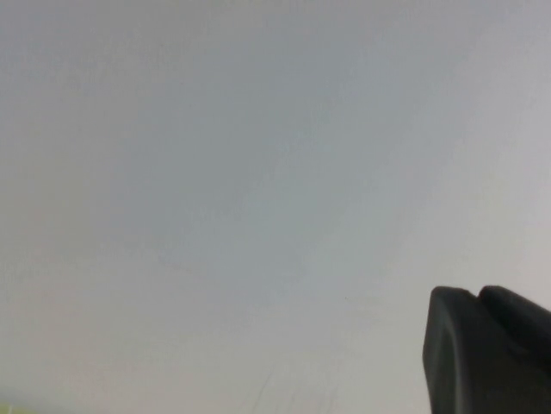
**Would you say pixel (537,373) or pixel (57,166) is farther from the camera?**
From the camera's viewpoint, the farther of pixel (537,373) and pixel (57,166) is pixel (57,166).

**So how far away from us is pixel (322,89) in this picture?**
Pixel (322,89) lies at roughly 62.9 cm from the camera.

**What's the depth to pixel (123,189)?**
Looking through the camera, pixel (123,189) is about 61.2 cm away.

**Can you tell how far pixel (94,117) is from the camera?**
Pixel (94,117) is at a depth of 58.4 cm.

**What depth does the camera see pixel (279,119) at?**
The depth of pixel (279,119) is 63.0 cm.

